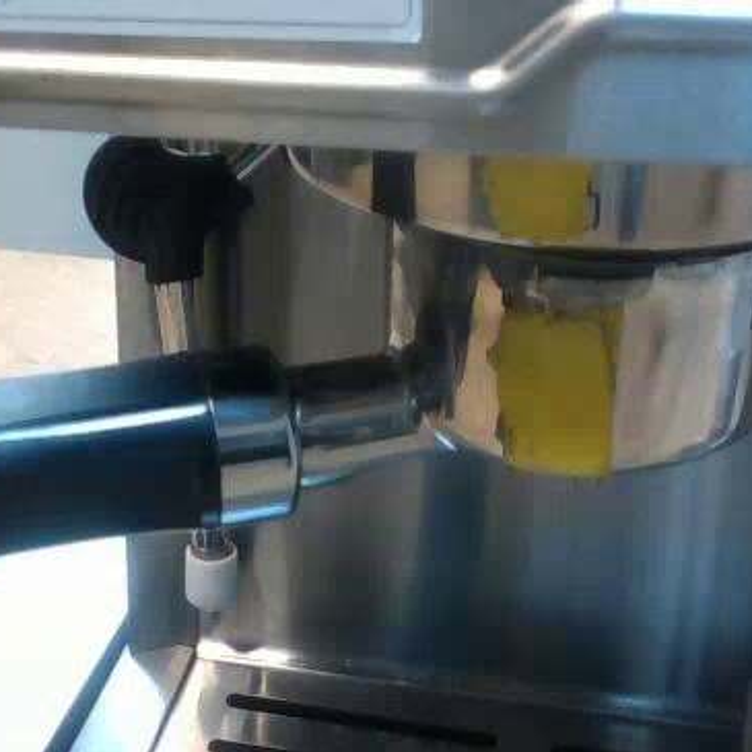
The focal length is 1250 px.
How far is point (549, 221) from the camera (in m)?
0.151
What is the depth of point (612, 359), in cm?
16.7
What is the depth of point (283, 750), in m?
0.295
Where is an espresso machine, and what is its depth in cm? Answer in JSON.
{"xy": [262, 52], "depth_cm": 13.1}
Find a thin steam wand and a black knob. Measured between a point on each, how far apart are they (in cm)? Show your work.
Thin steam wand: at (202, 567), depth ≈ 29.9 cm
Black knob: at (149, 196), depth ≈ 25.1 cm
Gap in the image plane ≈ 7.6 cm
Depth gap = 29.9 - 25.1 = 4.8 cm
Total distance = √(gap in the image plane² + depth gap²) = √(7.6² + 4.8²) = 9.0 cm
